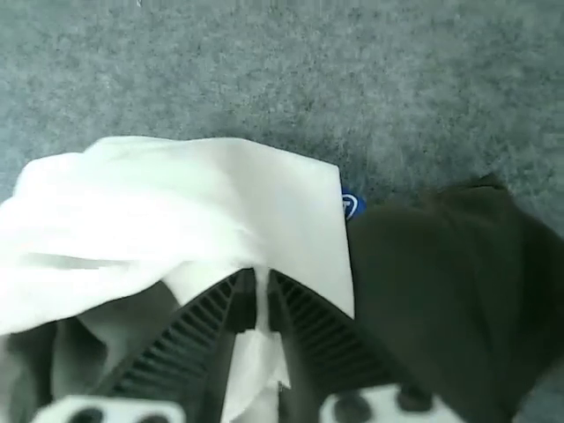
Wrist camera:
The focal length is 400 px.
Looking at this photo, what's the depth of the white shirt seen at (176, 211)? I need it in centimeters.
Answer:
Depth: 15.2 cm.
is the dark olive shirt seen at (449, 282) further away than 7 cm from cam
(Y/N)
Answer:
Y
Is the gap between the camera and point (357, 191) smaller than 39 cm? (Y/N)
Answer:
Y
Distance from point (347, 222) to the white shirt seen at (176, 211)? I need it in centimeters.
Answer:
6.7 cm or so.
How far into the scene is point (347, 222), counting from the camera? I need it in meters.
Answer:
Point (347, 222) sits about 0.160 m away.
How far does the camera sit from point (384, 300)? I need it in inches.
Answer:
5.9 in.
